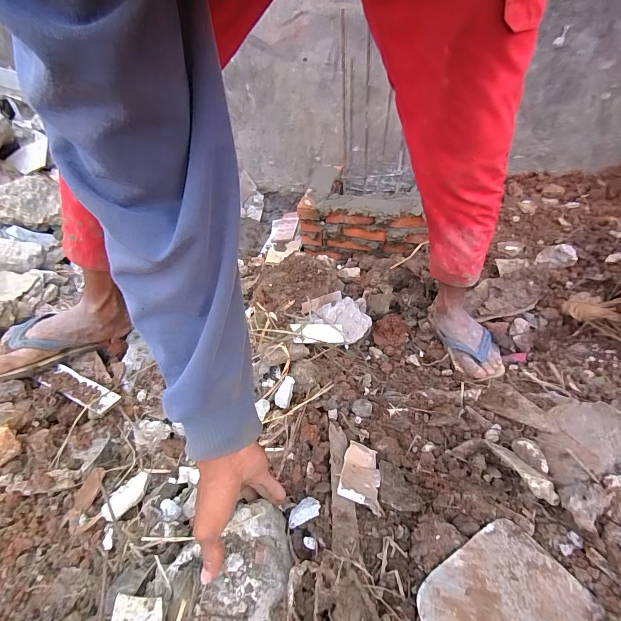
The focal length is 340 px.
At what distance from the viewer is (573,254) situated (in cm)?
79.7

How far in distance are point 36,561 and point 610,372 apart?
90.6 centimetres

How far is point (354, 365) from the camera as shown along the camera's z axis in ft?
2.45

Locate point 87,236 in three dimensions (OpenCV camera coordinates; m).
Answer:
(-0.318, -0.106, 0.486)

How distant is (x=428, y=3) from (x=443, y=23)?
0.03m

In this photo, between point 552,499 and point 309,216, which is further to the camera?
point 309,216

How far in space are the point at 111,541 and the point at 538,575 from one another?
0.50 m

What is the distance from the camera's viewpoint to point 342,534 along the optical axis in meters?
0.38

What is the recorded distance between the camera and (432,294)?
928mm

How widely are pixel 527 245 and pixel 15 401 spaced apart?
119.2cm

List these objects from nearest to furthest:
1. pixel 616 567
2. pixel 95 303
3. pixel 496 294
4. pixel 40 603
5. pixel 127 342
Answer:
pixel 616 567 < pixel 40 603 < pixel 95 303 < pixel 127 342 < pixel 496 294

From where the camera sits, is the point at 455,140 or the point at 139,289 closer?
the point at 139,289

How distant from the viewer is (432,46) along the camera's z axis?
1.446 feet

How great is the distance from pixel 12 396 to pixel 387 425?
0.59 m

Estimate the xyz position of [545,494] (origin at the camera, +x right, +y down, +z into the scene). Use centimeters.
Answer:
(26.4, 20.7, 38.2)

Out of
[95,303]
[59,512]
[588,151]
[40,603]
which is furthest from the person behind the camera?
[588,151]

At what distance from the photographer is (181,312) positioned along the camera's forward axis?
0.878 ft

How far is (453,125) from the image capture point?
1.591 feet

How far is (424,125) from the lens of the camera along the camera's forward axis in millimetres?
513

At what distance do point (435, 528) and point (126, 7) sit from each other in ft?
1.60

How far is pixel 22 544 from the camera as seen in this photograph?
429 mm

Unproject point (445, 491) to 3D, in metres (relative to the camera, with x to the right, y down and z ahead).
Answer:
(0.166, 0.223, 0.419)

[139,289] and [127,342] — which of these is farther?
[127,342]
